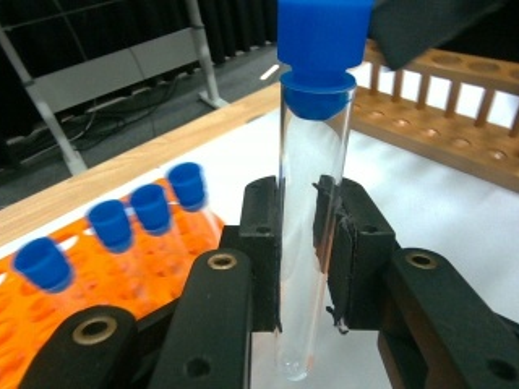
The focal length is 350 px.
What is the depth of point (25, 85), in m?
1.323
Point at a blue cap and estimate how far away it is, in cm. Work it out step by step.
Position in the image: (39, 263)
Opposite edges: (24, 245), (66, 287)
Size in pixels = sqrt((66 - 24)^2 + (287 - 245)^2) = 59 px
Actual size ≈ 2.2 cm
Depth = focal length * actual size / size in pixels = 350 * 2.2 / 59 = 13.1 cm
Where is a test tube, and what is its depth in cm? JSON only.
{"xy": [321, 49], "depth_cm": 5.8}
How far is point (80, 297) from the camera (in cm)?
15.1
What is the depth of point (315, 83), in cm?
6.2
